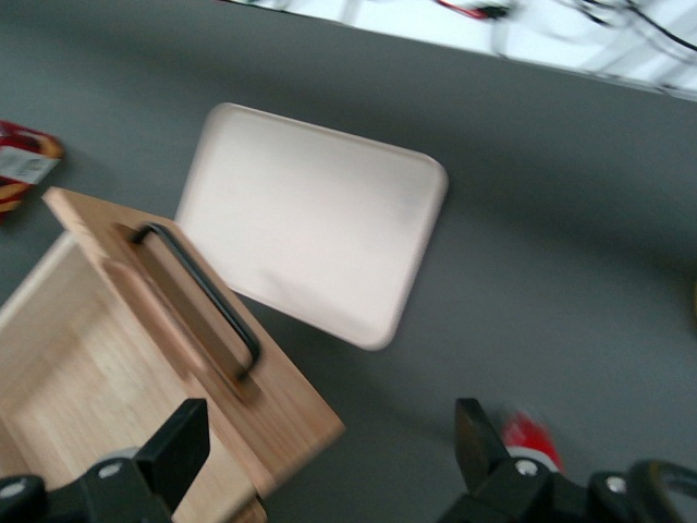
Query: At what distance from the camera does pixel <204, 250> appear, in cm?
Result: 65.0 centimeters.
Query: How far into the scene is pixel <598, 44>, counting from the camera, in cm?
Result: 50.9 centimeters.
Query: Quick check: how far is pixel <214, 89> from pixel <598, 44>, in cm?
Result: 54.3 centimeters.
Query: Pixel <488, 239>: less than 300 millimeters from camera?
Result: No.
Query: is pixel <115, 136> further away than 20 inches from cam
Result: Yes.
